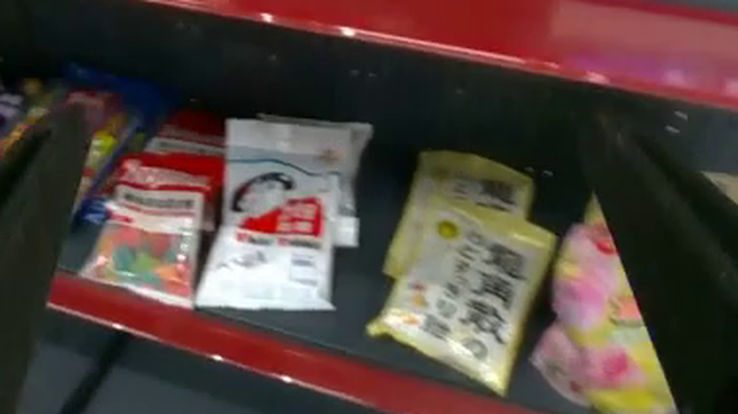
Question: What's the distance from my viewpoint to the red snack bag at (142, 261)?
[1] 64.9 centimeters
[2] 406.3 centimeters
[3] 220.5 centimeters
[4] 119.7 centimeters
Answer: 1

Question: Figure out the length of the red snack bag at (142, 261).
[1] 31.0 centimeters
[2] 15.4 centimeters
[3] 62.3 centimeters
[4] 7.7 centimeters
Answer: 2

